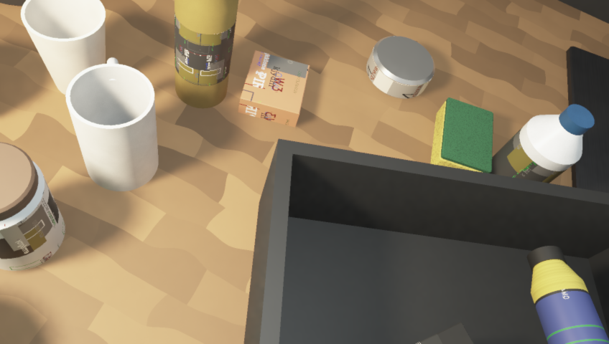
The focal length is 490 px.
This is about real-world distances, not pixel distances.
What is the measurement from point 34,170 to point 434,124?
456 mm

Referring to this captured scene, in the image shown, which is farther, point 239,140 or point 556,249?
point 239,140

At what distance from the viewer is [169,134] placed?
0.538 m

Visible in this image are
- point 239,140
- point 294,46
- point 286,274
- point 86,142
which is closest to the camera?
point 86,142

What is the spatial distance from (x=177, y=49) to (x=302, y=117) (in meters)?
0.166

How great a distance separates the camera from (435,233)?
53.3 centimetres

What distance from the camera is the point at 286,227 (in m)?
0.377

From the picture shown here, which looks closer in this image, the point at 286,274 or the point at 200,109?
the point at 286,274

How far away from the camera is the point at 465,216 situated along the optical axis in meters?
0.496

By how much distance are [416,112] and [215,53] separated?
27.8cm

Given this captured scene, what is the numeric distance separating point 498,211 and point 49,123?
46.6 cm

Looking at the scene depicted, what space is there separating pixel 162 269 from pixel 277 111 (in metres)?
0.214

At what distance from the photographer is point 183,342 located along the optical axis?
432 millimetres

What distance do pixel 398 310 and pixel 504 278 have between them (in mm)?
134

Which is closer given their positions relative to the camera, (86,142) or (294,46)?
(86,142)

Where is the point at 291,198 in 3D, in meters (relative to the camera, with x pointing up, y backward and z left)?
(-0.026, -0.479, 0.012)

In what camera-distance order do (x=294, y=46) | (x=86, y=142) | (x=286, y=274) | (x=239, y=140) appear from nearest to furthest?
(x=86, y=142), (x=286, y=274), (x=239, y=140), (x=294, y=46)

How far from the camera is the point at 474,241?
0.544m

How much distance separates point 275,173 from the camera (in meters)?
0.400

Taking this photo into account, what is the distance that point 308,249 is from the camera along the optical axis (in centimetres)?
50.0

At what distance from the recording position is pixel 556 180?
0.626 m

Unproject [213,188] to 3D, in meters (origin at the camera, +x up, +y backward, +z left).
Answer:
(-0.017, -0.516, 0.095)

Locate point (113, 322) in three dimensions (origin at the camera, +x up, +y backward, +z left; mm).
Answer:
(-132, -428, 166)
